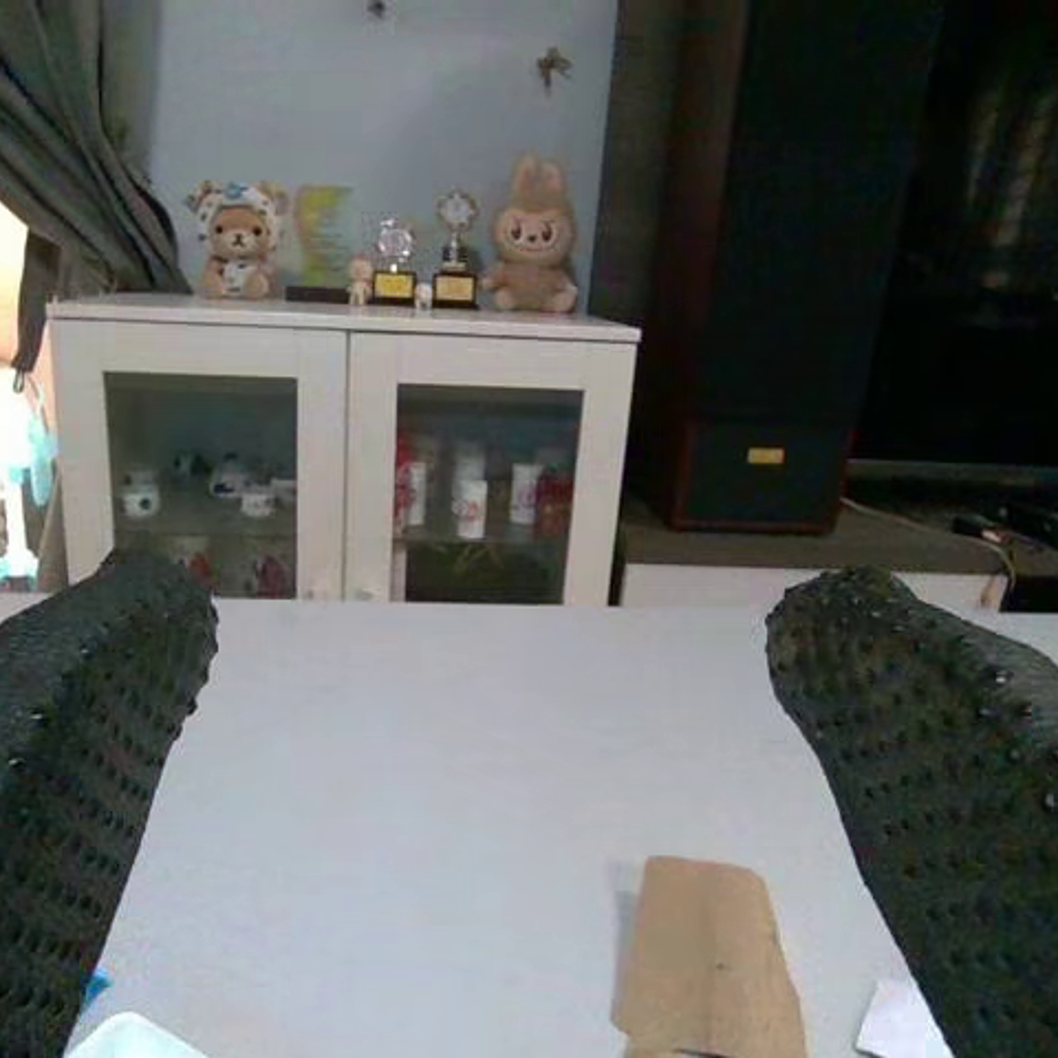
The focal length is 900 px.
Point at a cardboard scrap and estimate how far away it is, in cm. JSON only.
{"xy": [697, 959], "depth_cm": 32.9}
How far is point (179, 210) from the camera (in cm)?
126.4
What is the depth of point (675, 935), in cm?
34.1
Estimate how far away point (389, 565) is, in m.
1.12
